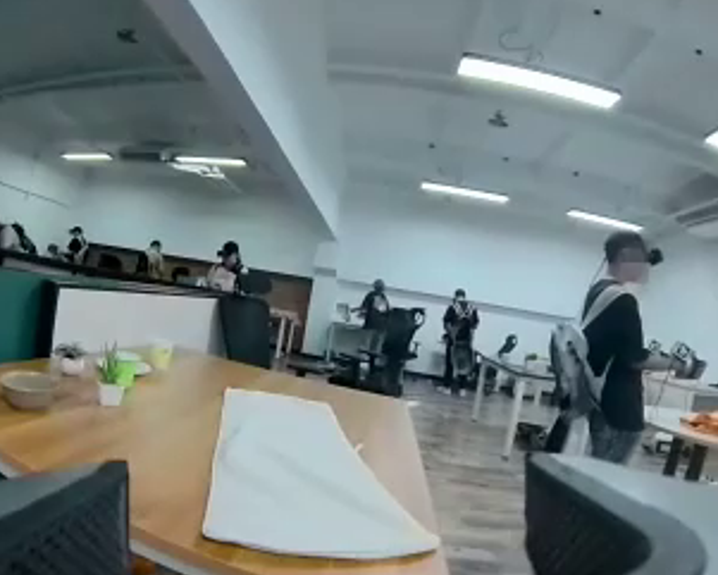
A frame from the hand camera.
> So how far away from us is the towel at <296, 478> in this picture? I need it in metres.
0.553 metres
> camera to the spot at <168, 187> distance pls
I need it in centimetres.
533.8 centimetres
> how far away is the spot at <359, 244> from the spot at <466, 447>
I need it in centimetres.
350.9 centimetres
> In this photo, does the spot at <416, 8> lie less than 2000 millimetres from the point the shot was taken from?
nope
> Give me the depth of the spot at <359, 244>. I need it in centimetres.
561.4 centimetres
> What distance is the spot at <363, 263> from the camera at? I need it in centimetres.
560.5 centimetres
